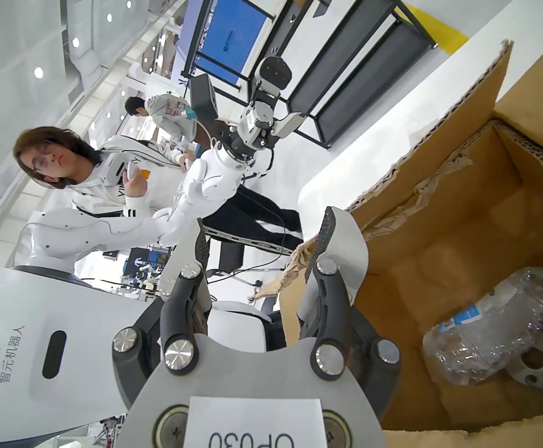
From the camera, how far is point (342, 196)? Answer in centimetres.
46.5
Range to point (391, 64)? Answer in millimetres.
1144
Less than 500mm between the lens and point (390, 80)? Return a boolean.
false
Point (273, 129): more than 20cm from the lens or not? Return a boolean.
true
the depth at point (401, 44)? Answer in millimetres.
1113
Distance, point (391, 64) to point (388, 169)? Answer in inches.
49.7
